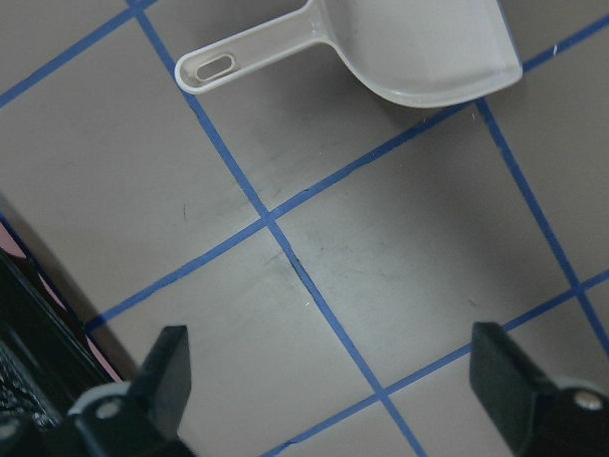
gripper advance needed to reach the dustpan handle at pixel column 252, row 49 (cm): 24.5
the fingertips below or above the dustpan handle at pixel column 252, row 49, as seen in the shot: below
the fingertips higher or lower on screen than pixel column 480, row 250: lower
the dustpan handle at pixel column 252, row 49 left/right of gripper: left
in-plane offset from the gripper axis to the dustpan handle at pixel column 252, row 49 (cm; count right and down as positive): [-5.1, -12.2]
